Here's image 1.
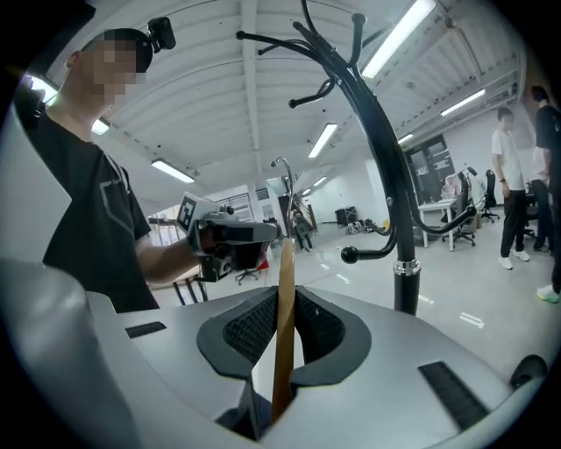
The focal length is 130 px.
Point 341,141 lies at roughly 2.88 metres from the camera.
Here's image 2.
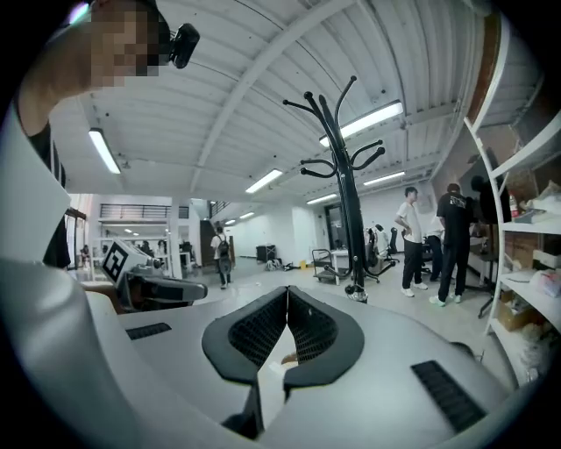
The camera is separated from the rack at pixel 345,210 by 0.38 metres.
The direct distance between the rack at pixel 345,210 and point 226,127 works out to 2.18 metres.
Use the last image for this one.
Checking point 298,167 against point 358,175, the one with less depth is point 298,167.
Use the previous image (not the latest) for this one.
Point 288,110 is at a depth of 1.83 metres.
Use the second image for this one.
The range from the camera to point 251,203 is 4.44 metres.
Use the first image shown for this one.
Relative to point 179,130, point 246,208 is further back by 2.63 metres.
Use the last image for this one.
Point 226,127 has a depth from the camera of 1.64 metres.
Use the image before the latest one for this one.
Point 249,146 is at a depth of 2.61 metres.
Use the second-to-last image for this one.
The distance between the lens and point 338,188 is 4.70 metres.
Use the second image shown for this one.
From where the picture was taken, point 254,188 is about 3.09 metres away.
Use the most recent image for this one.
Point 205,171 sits 2.66 metres from the camera.
